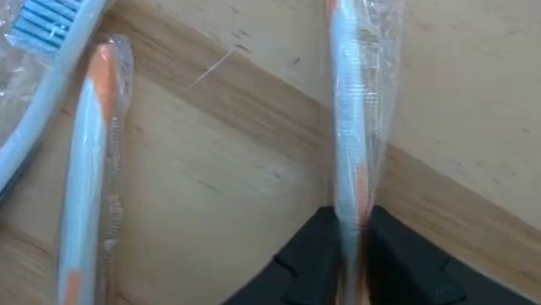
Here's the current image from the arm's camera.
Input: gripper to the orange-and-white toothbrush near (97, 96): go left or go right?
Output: left
